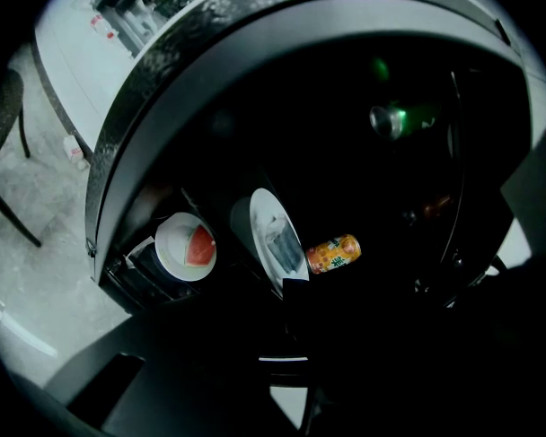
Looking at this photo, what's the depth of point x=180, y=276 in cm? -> 21.9 cm.
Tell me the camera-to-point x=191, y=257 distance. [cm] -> 24.6 cm.
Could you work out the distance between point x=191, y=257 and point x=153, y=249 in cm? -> 7.6 cm.
